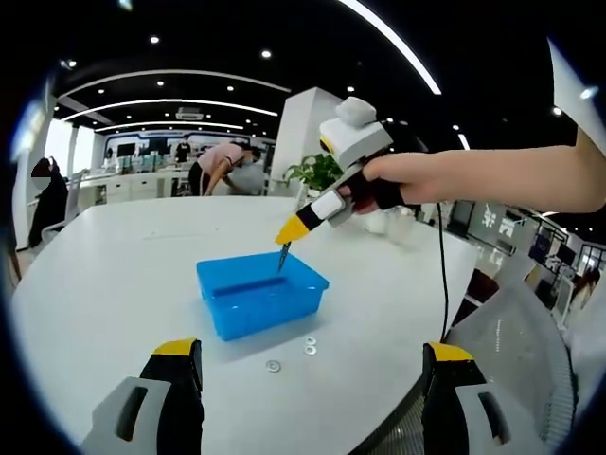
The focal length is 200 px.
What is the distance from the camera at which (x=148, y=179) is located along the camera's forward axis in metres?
1.72

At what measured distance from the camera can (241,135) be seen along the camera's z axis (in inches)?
171.60

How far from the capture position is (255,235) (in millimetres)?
556

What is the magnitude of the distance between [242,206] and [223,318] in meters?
0.77

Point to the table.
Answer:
(115, 275)

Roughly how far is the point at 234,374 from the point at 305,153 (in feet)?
10.33

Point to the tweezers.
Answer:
(282,257)

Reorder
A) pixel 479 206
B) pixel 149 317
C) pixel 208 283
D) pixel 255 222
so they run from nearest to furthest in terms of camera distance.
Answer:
pixel 149 317
pixel 208 283
pixel 255 222
pixel 479 206

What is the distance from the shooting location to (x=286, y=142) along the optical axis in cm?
312.0

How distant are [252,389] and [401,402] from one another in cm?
16.6

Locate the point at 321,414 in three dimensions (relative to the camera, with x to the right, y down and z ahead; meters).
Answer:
(0.007, 0.165, 0.147)

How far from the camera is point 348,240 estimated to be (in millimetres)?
683

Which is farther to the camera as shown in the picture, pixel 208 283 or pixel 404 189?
pixel 208 283

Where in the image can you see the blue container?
(260, 295)

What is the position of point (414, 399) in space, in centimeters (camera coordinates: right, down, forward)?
(11.9, 18.2, 16.5)

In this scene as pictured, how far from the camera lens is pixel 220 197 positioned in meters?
0.98

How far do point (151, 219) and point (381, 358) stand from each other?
75.6 cm

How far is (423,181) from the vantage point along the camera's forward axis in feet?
0.58

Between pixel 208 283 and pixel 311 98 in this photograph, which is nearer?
pixel 208 283

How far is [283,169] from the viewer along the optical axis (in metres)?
3.22
